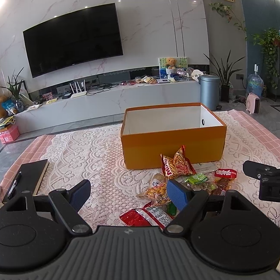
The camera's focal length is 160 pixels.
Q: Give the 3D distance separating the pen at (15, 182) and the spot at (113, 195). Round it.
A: about 1 ft
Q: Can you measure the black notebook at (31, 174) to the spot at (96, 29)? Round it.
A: about 6 ft
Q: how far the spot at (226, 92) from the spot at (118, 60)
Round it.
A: about 5 ft
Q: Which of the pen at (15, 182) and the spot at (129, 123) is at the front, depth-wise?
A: the pen at (15, 182)
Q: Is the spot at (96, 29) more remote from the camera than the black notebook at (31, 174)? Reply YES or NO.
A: YES
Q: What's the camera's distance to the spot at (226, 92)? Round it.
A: about 6 ft
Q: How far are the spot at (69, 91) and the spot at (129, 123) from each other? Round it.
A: about 5 ft
